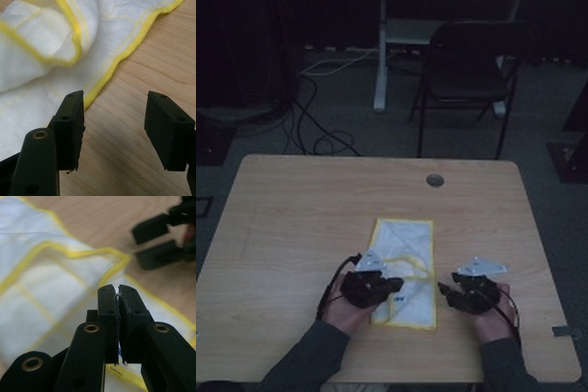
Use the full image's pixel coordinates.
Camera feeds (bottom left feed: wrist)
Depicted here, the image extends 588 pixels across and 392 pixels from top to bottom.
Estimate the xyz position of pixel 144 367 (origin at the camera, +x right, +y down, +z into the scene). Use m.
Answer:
(0.020, 0.033, 0.078)

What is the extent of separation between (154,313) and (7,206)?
20.6cm

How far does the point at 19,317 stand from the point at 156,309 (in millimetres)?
123

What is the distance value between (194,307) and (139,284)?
6.7 centimetres

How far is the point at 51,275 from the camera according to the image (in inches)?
6.63

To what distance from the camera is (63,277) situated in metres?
0.17

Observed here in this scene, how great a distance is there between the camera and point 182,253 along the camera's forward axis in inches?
6.31

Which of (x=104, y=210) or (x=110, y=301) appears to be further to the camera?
(x=104, y=210)

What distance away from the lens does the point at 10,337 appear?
129 mm

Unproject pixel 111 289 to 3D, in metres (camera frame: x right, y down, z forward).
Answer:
(0.008, -0.002, 0.106)

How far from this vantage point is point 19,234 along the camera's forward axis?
0.17 metres

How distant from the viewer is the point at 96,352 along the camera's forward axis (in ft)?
0.19

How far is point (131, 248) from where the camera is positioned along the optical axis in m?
0.23

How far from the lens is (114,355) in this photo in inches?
3.19

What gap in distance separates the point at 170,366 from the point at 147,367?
24 millimetres

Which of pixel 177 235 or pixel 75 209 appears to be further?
pixel 177 235

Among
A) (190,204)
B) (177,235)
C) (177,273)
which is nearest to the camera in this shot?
(190,204)
